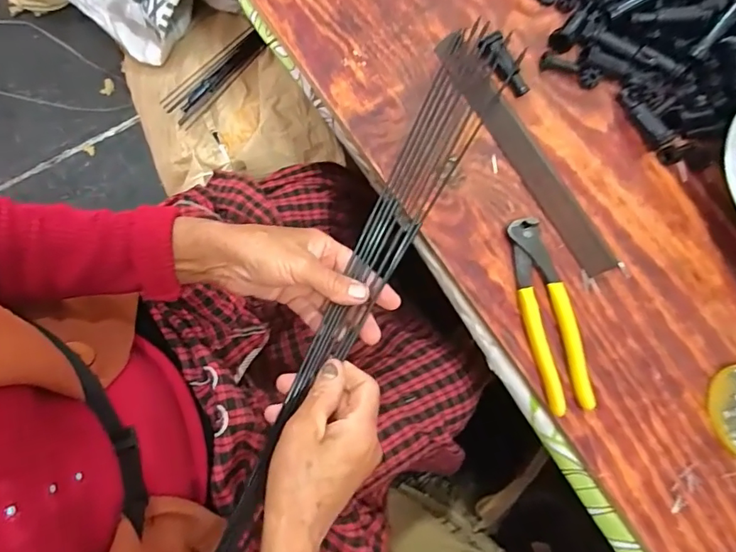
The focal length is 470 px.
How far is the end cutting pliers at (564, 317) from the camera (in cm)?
41.1
